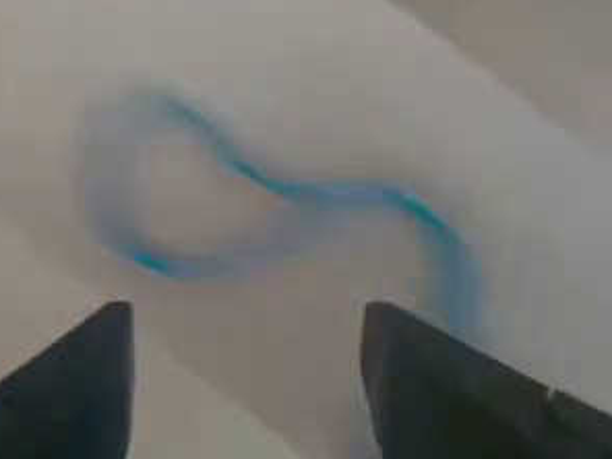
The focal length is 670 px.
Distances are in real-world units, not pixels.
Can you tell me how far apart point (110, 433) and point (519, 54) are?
116 millimetres

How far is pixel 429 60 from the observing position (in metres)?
0.150

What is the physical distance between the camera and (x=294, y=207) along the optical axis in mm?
155

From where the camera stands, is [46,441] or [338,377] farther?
[338,377]

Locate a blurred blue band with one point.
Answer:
[288, 220]

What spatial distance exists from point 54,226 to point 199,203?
3.6 cm

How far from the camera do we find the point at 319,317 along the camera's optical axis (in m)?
0.158

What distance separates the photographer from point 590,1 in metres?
0.149

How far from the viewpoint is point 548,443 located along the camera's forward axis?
6.8 cm

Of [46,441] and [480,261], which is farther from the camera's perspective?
[480,261]

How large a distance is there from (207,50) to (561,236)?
0.285 ft

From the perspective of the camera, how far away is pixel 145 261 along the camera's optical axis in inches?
6.15

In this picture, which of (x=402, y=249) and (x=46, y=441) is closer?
(x=46, y=441)

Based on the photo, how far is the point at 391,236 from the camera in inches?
6.13

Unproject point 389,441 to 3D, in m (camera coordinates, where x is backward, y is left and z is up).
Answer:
(-0.097, -0.011, -0.029)

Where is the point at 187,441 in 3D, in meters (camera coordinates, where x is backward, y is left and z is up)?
(-0.163, 0.029, -0.052)

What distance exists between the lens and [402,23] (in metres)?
0.149
